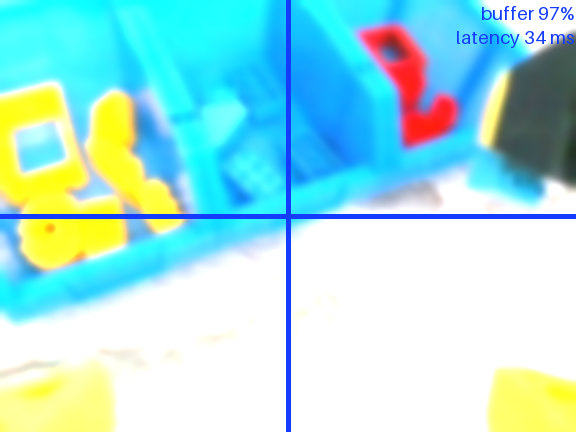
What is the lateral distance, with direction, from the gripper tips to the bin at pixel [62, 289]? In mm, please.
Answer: left by 159
